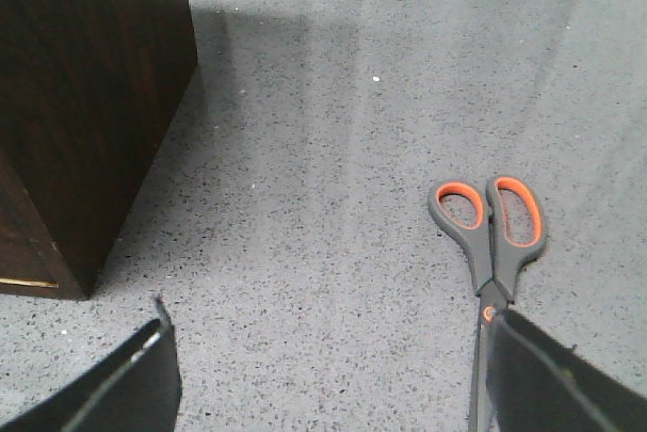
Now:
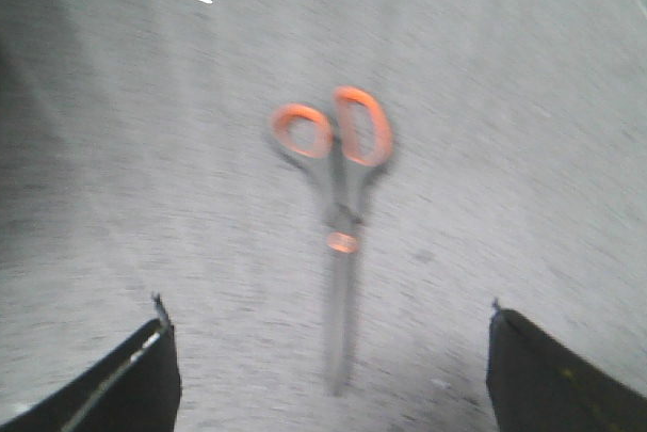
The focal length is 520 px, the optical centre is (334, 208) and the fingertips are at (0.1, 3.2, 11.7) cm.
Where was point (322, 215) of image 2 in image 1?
[475, 288]
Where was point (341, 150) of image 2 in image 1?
[495, 231]
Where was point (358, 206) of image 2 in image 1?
[512, 288]
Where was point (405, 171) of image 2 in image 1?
[556, 264]
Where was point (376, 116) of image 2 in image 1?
[529, 206]
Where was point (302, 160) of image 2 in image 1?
[459, 232]
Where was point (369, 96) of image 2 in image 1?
[524, 187]
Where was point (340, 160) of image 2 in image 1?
[494, 239]
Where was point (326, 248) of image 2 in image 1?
[475, 318]
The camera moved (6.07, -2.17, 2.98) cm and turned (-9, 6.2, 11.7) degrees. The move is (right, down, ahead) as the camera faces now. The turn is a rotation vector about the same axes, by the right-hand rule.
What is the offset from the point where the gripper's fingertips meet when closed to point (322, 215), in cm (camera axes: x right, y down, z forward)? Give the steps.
In image 1: (475, 288)
Lens distortion: small
With the camera's turn undone = (475, 288) rotated by (9, -6.2, -11.7) degrees = (420, 182)
Disparity in x = 420 − 322 = 98 px
Pixels from centre = 420 − 334 = 86 px
Depth = (focal length × move right − pixels from centre × move ahead) / disparity = (520 × 6.07 − 86 × 2.98) / 98 = (3156.4 − 256.28) / 98 = 2900.12 / 98 = 29.6 cm
Right of the camera = (x − centre x) × depth / focal length = (322 − 334) × 29.6 / 520 = -0.7 cm
Down from the camera = (y − centre y) × depth / focal length = (215 − 208) × 29.6 / 520 = 0.4 cm
From the fingertips = (right, down, depth) − fingertips = (-0.7, 0.4, 29.6) − (0.1, 3.2, 11.7) = (-0.8, -2.8, 17.9) cm
Would the fingertips close on that exact spot? no
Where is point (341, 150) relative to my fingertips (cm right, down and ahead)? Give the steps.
In image 1: (495, 231)
Lens distortion: small
With the camera's turn undone = (495, 231) rotated by (9, -6.2, -11.7) degrees = (430, 123)
Disparity in x = 430 − 341 = 89 px
Pixels from centre = 430 − 334 = 96 px
Depth = (focal length × move right − pixels from centre × move ahead) / disparity = (520 × 6.07 − 96 × 2.98) / 89 = (3156.4 − 286.08) / 89 = 2870.32 / 89 = 32.3 cm
Right of the camera = (x − centre x) × depth / focal length = (341 − 334) × 32.3 / 520 = 0.4 cm
Down from the camera = (y − centre y) × depth / focal length = (150 − 208) × 32.3 / 520 = -3.6 cm
From the fingertips = (right, down, depth) − fingertips = (0.4, -3.6, 32.3) − (0.1, 3.2, 11.7) = (0.3, -6.8, 20.6) cm
Would the fingertips close on that exact spot? no
